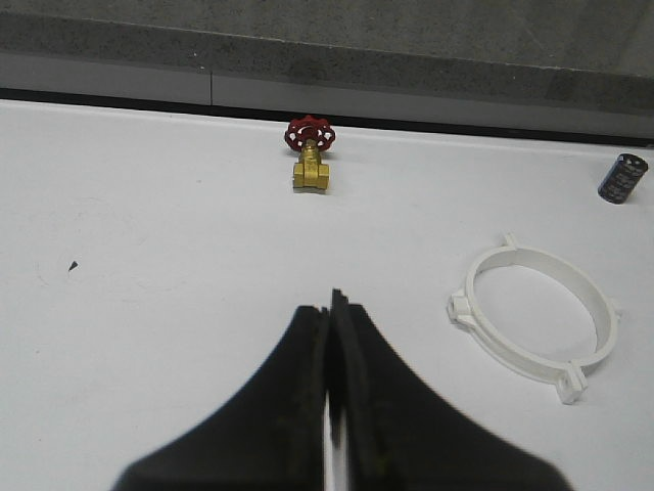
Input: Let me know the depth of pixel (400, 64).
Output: 53 cm
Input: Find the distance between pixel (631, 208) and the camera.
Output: 54 cm
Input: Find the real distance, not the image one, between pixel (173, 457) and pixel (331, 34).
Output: 52 cm
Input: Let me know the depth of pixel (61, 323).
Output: 35 cm
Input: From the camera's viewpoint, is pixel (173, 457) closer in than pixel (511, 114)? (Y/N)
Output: Y
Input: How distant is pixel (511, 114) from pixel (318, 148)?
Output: 24 cm
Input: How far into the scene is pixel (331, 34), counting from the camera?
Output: 53 cm
